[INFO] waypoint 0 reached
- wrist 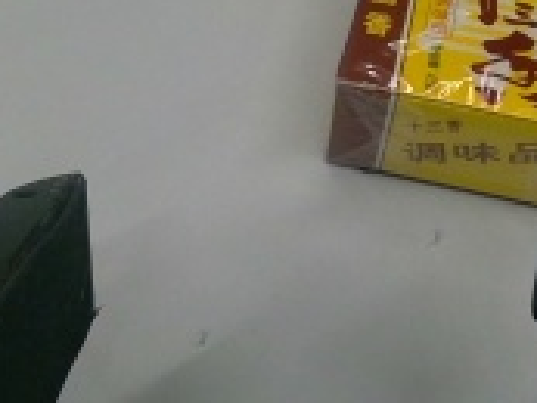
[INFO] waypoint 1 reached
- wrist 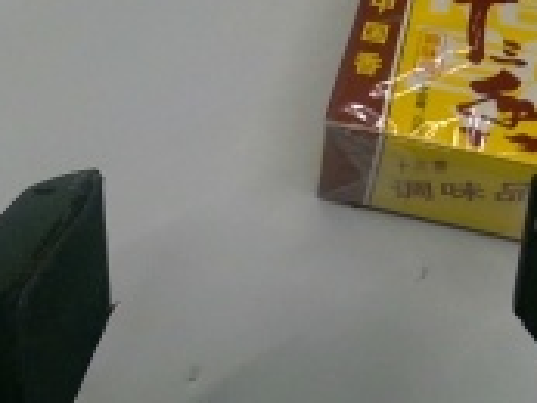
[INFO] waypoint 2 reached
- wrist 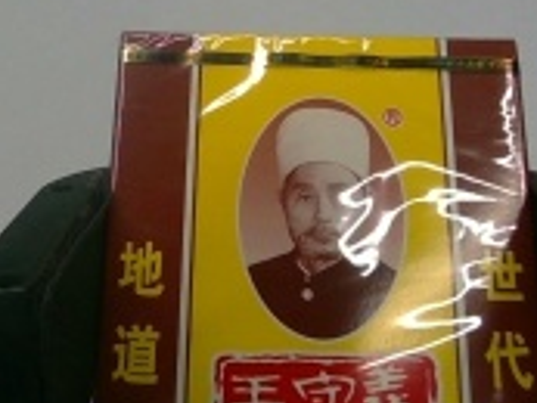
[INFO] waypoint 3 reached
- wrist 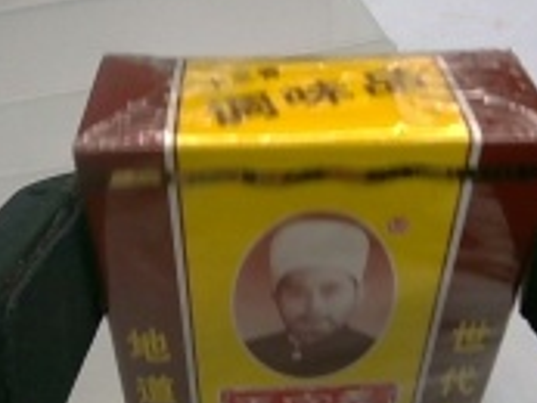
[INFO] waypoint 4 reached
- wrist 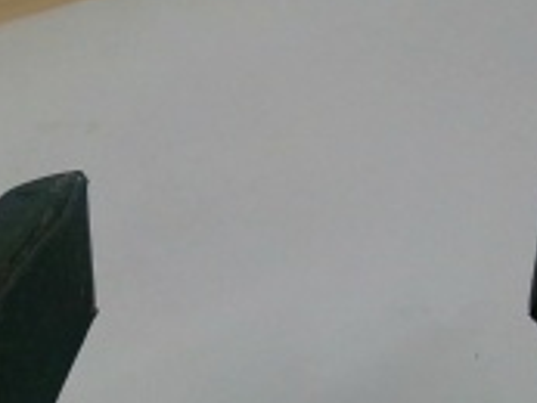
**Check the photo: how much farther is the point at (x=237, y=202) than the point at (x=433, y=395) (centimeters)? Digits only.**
6.2

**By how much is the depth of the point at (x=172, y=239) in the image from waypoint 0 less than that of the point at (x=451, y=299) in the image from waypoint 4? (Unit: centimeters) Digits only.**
12.6

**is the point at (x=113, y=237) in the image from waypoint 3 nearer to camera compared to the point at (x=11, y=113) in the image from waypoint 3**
yep

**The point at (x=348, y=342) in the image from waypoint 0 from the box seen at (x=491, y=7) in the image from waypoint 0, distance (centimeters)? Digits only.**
7.8

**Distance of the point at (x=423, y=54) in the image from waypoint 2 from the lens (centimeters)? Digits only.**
8.8

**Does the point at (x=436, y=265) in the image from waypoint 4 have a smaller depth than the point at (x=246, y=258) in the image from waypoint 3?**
nope

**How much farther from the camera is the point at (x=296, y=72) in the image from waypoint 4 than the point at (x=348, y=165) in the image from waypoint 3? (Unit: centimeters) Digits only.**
29.1

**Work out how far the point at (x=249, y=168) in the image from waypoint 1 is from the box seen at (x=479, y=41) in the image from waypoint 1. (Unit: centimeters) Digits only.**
5.9

